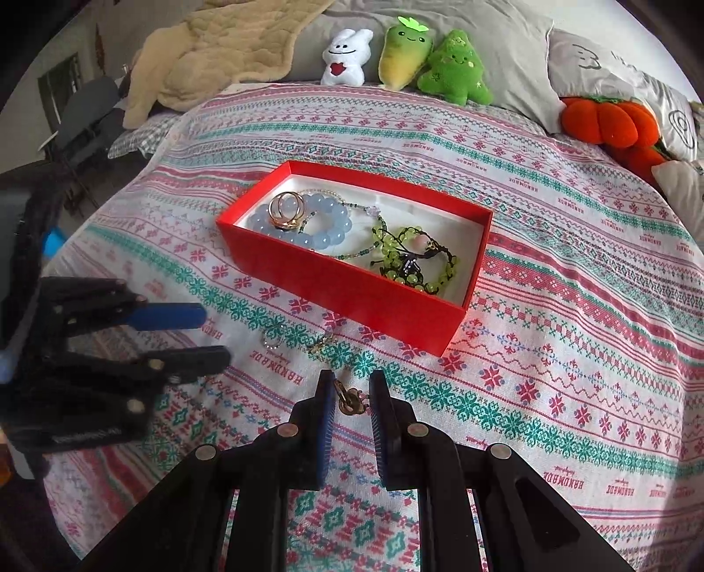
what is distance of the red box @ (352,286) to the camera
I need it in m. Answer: 0.154 m.
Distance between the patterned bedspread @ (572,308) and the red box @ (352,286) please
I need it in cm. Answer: 18.3 cm.
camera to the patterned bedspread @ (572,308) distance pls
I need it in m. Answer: 0.170 m.
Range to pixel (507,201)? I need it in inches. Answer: 10.0 in.
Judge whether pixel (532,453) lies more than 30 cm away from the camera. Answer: No.
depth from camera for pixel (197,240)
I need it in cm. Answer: 22.5 cm.
